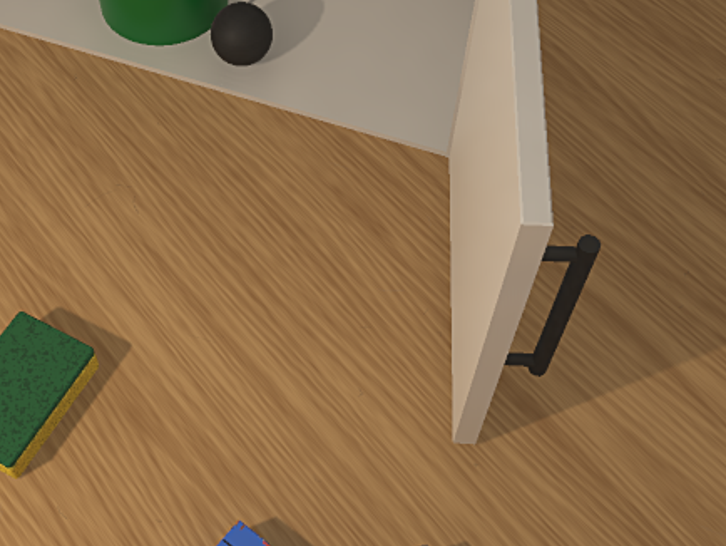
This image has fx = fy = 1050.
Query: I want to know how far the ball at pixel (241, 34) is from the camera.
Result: roughly 79.3 centimeters
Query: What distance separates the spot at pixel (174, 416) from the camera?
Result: roughly 67.1 centimeters
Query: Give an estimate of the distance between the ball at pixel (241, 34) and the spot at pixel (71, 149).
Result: roughly 15.7 centimeters
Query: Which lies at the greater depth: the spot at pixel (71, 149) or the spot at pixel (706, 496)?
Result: the spot at pixel (71, 149)
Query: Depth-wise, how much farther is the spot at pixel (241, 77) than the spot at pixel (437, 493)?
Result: roughly 17.2 centimeters
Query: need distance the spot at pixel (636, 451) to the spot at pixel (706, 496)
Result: roughly 4.8 centimeters
